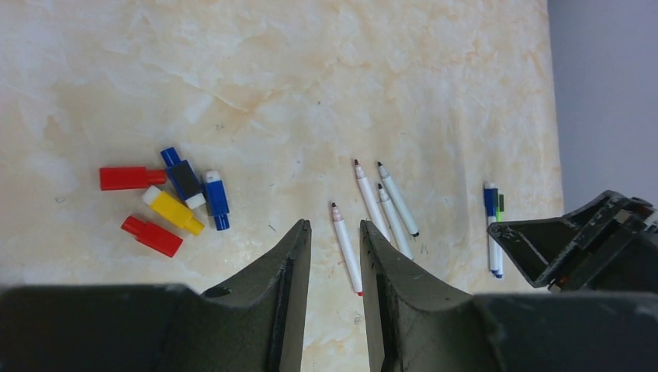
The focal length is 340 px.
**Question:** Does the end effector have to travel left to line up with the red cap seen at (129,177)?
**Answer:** Yep.

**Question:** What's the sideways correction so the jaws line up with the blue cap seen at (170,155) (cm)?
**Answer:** The lateral move that lines the hand up with the blue cap seen at (170,155) is 10.3 cm to the left.

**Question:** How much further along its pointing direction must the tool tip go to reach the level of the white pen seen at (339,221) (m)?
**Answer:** Along the tool axis, the white pen seen at (339,221) sits beyond the tool tip by 0.078 m.

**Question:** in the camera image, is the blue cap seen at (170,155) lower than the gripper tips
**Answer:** Nope.

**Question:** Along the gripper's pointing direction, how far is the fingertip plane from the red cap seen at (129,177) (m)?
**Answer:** Along the tool axis, the red cap seen at (129,177) sits beyond the tool tip by 0.046 m.

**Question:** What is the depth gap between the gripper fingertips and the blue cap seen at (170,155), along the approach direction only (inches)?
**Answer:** Along the tool axis, the blue cap seen at (170,155) sits beyond the tool tip by 2.6 in.

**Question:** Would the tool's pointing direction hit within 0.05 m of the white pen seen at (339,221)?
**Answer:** Nope.

